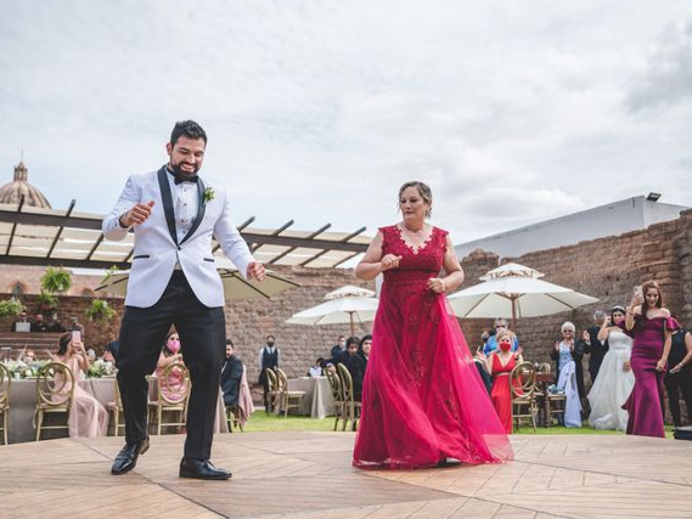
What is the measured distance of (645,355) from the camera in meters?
6.42

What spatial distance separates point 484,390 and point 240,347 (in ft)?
50.1

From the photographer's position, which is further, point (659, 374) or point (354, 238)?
point (354, 238)

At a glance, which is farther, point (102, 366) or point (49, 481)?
point (102, 366)

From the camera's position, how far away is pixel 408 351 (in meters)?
3.81

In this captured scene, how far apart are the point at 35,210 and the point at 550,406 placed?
412 inches

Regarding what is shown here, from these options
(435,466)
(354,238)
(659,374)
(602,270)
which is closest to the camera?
(435,466)

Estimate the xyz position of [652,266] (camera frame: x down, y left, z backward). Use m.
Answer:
(0.11, -4.79, -10.76)

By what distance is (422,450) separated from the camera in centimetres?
348

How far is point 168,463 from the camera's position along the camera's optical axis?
3.62m

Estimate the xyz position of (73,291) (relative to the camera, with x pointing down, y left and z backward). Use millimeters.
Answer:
(1813, 15597, -39264)

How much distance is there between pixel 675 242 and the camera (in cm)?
1054

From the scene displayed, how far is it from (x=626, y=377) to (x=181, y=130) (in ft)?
27.8

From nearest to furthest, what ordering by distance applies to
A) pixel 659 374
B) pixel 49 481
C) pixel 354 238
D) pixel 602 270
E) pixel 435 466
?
1. pixel 49 481
2. pixel 435 466
3. pixel 659 374
4. pixel 602 270
5. pixel 354 238

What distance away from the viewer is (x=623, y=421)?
9.76 metres

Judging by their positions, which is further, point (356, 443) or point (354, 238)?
point (354, 238)

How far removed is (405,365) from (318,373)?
11.4 metres

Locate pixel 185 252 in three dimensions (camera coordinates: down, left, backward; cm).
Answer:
(-3, 74, -316)

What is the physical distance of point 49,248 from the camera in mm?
16985

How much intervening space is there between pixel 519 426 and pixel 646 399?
394 centimetres

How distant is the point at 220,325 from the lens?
3214 mm

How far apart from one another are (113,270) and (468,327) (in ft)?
27.5

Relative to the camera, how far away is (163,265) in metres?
3.11
